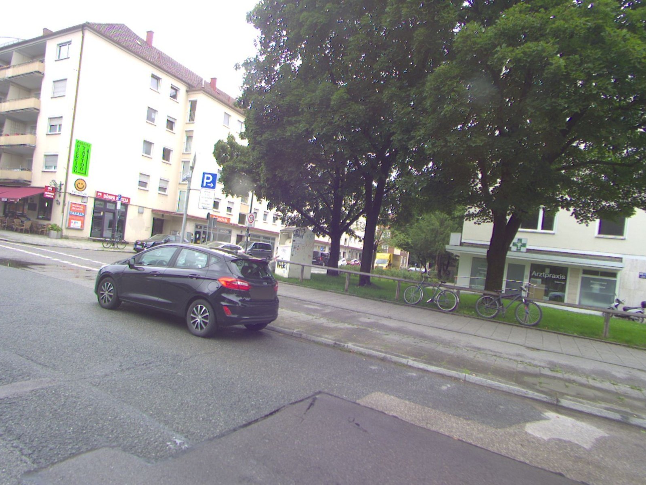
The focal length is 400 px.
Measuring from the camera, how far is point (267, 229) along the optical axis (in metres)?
47.7

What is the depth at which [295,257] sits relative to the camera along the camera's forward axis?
1678 centimetres

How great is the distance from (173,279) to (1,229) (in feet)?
98.0

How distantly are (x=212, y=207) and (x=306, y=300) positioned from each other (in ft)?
12.2

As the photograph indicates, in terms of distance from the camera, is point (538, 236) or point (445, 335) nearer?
point (445, 335)

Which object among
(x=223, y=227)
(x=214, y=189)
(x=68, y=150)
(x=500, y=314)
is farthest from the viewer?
(x=223, y=227)

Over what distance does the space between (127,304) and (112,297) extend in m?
0.79

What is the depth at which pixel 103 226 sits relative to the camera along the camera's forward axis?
30587 mm

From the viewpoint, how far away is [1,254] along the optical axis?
48.1 feet

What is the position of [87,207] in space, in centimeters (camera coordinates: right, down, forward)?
(-1770, -254, 2912)

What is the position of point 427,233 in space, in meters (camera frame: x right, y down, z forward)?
(10.36, -0.79, 40.27)

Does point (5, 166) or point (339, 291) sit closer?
point (339, 291)

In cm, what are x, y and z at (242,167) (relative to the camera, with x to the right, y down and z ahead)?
(-379, -341, 1873)

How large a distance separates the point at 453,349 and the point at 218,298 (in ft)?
15.5

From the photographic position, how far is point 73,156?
91.9ft

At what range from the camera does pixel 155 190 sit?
34.6 metres

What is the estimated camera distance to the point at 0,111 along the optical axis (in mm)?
32353

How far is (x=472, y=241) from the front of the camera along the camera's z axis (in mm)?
26599

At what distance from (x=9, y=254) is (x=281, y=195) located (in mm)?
11317

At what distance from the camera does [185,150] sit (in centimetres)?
3688

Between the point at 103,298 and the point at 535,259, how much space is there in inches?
932

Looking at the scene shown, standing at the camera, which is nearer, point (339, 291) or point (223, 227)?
point (339, 291)

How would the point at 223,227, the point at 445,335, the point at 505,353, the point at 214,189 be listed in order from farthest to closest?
the point at 223,227 > the point at 214,189 > the point at 445,335 > the point at 505,353
